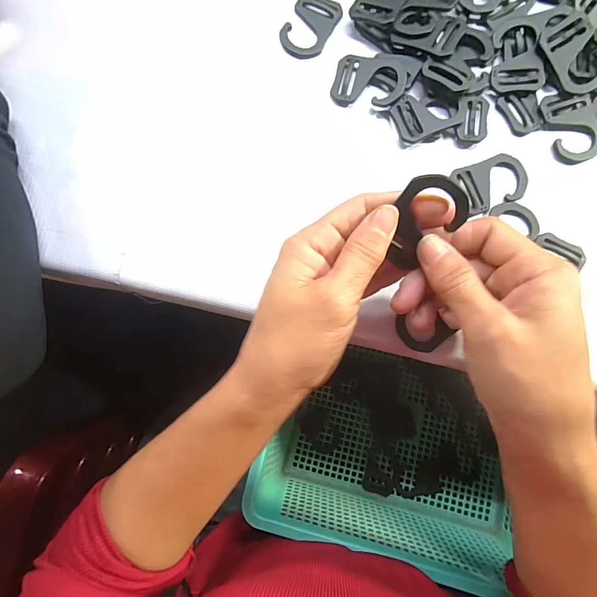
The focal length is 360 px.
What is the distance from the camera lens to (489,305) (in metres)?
0.157

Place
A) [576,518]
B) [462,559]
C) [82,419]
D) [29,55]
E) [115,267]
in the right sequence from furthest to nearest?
[82,419]
[462,559]
[29,55]
[115,267]
[576,518]

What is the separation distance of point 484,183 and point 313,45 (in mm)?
160

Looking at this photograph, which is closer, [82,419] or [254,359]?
[254,359]

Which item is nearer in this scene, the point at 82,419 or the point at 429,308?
the point at 429,308

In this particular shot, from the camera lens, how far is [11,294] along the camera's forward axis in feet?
0.730

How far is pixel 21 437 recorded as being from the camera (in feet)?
1.150

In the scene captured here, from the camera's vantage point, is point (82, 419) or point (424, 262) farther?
point (82, 419)

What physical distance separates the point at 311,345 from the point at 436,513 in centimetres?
35.5

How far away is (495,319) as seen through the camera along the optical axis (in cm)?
15.1

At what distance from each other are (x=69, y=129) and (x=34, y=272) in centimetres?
11.3

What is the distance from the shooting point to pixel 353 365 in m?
0.436

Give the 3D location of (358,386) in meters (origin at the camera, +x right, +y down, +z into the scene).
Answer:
(0.074, 0.108, 0.432)

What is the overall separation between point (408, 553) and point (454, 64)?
1.285 ft

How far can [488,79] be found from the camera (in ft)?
0.828

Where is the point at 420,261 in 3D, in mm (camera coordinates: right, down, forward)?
(63, -18, 183)

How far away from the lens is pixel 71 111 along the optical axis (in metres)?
0.275

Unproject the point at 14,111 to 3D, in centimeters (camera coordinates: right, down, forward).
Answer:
(-20.9, -13.7, 26.9)

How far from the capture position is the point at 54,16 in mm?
287

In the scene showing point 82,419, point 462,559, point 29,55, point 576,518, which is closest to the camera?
point 576,518

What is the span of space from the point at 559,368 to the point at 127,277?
0.256m

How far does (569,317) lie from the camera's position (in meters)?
0.149

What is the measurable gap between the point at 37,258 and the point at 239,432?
0.191 meters
